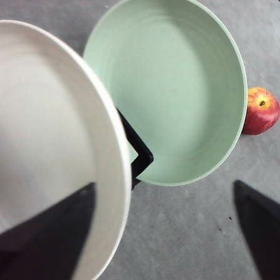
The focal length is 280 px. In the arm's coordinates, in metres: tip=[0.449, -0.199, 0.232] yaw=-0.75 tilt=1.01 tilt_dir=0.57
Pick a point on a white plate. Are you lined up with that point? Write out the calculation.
White plate: pixel (29, 140)
Where the gripper would land if it went straight down: (87, 275)
Gap right in the image ≈ -0.074 m
Gap up in the image ≈ 0.080 m
Image right, in the arm's axes = (cos(yaw), sin(yaw)) = (cos(-0.75), sin(-0.75)) = (0.732, -0.682)
Image up, in the arm's axes = (-sin(yaw), cos(yaw)) = (0.682, 0.732)
Move = gap right × image right + gap up × image up = -0.074 × (0.732, -0.682) + 0.080 × (0.682, 0.732) = (0.000, 0.109) m
Target = tip + move = (0.449, -0.199) + (0.000, 0.109) = (0.449, -0.090) m
Distance to move = √(0.000² + 0.109²) = 0.109 m
Lined up (within 0.02 m)? 0.109 ≥ 0.02, so no
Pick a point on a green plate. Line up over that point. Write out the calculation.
Green plate: pixel (166, 83)
Where the gripper would land if it went straight down: (87, 275)
Gap right in the image ≈ 0.039 m
Gap up in the image ≈ 0.170 m
Image right, in the arm's axes = (cos(yaw), sin(yaw)) = (cos(-0.75), sin(-0.75)) = (0.732, -0.682)
Image up, in the arm's axes = (-sin(yaw), cos(yaw)) = (0.682, 0.732)
Move = gap right × image right + gap up × image up = 0.039 × (0.732, -0.682) + 0.170 × (0.682, 0.732) = (0.144, 0.098) m
Target = tip + move = (0.449, -0.199) + (0.144, 0.098) = (0.593, -0.101) m
Distance to move = √(0.144² + 0.098²) = 0.174 m
Lined up before the move (within 0.02 m)? 0.174 ≥ 0.02, so no
